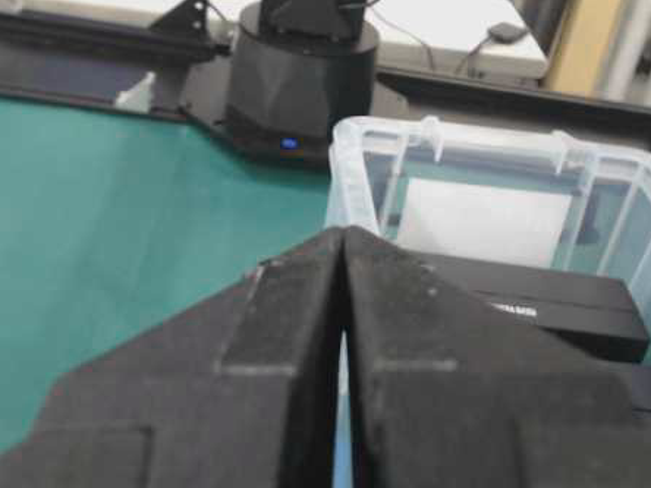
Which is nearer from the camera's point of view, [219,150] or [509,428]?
[509,428]

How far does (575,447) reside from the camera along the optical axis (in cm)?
8.0

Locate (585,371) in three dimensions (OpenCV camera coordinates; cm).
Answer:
(2.5, 1.2, 9.3)

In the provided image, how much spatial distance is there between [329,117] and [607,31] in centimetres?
202.7

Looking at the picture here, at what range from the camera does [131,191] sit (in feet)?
2.326

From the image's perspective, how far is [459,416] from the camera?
0.084m

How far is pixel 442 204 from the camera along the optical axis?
20.97 inches

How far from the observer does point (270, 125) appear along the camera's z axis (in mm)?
787

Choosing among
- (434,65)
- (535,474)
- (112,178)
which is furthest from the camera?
(434,65)

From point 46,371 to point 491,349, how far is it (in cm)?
46.9

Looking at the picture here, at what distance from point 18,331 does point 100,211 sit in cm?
14.5

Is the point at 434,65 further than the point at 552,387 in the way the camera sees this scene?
Yes

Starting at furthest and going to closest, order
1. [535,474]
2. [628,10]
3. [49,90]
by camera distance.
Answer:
[628,10]
[49,90]
[535,474]

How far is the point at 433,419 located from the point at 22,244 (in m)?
0.586

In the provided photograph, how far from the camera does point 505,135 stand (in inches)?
20.61

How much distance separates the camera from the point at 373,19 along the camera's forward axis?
47.91 inches

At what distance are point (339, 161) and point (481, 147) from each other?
0.094m

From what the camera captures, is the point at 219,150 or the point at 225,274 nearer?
the point at 225,274

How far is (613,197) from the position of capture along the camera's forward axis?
535 mm

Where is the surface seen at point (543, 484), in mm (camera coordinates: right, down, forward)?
(18, 20, 78)

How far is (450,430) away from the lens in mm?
82

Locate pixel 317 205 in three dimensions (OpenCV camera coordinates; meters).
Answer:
(-0.006, -0.030, 0.737)

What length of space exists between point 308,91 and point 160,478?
707 millimetres
